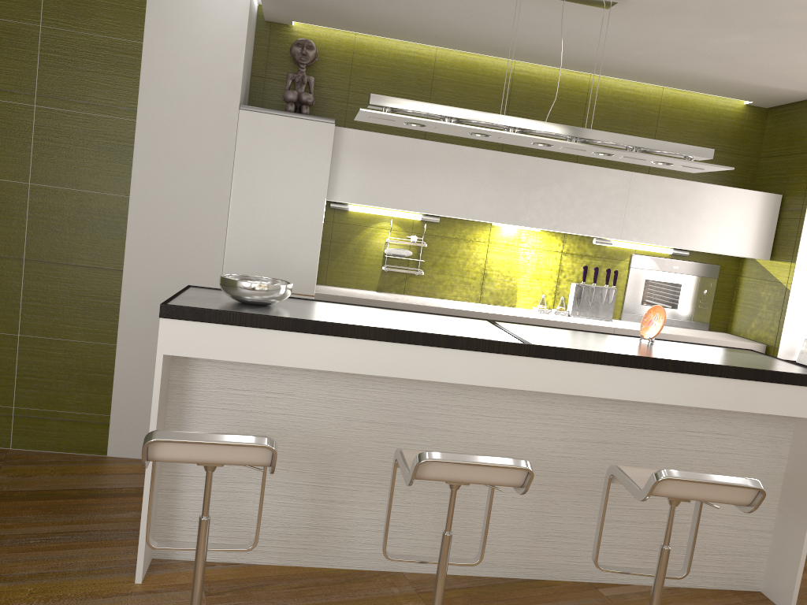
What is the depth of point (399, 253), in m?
4.475
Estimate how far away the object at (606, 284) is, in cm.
466.6
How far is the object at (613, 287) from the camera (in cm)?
467.4
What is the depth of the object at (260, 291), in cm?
303.1
